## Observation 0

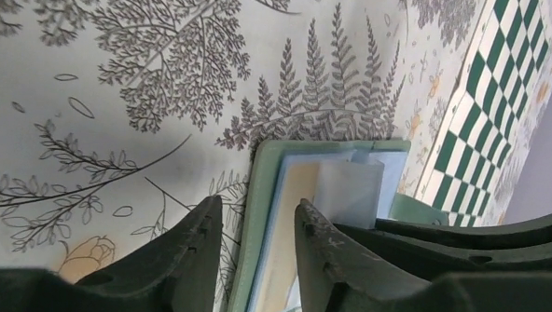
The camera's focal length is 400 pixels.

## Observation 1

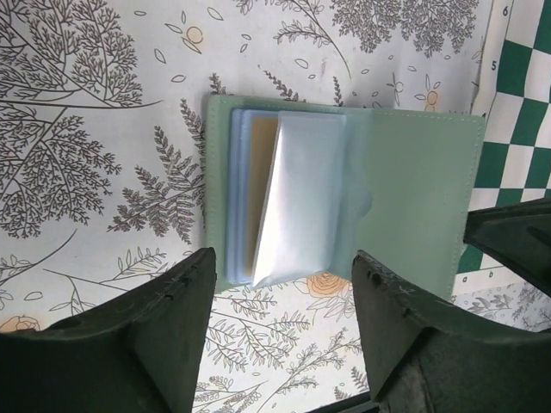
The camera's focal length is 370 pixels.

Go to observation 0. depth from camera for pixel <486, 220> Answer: 63.7 cm.
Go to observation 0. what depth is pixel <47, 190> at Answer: 11.1 cm.
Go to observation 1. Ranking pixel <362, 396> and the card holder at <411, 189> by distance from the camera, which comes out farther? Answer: Pixel <362, 396>.
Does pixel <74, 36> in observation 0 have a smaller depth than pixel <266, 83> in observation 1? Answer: Yes.
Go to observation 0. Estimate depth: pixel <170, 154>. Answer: 14.0 cm.
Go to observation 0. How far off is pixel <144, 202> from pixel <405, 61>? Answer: 19.1 cm.
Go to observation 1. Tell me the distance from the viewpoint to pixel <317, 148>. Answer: 20.0 cm.
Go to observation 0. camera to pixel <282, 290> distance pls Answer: 21.6 cm.
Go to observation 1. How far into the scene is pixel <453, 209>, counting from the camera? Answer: 18.0 cm.
